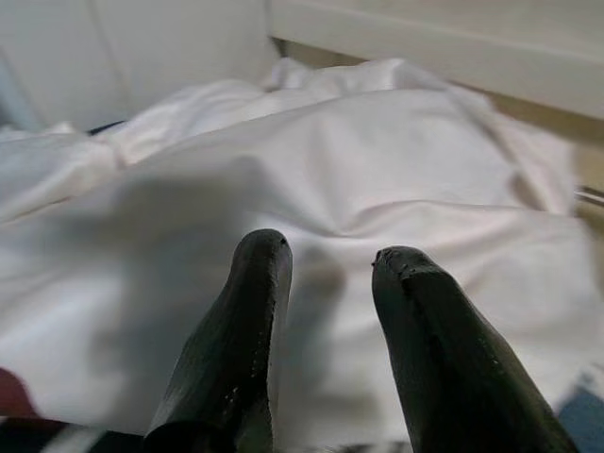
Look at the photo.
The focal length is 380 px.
Measured in 3D, the distance from the point at [75, 78] to the point at [253, 286] is 0.207 m.
Of the point at [201, 351] and the point at [75, 78], the lower depth value goes to the point at [201, 351].
Relative to the camera, the point at [386, 269] sits at a depth of 0.089 m.
